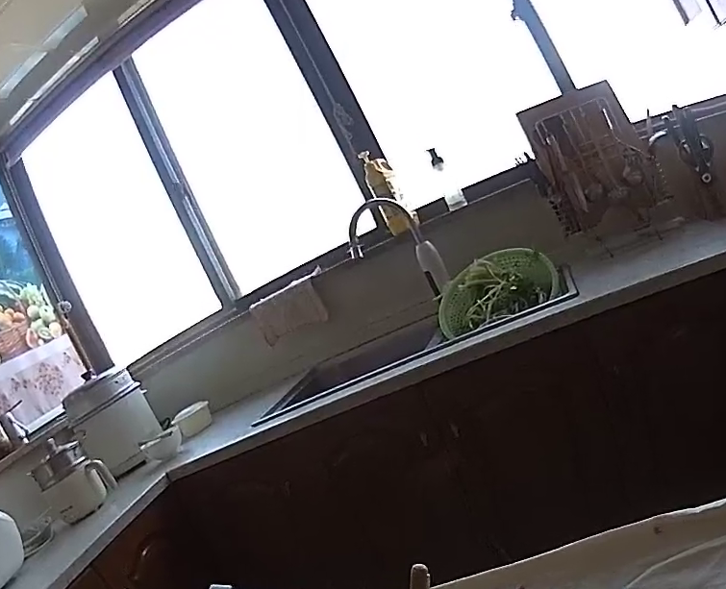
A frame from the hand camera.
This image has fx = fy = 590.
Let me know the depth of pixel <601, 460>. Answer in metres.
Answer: 1.106
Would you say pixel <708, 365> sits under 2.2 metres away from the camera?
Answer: yes
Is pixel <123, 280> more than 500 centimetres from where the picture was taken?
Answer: no
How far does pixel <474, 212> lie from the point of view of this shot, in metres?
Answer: 1.628
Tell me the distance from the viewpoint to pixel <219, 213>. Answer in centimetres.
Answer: 206.9
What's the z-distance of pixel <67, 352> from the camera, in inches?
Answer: 84.4
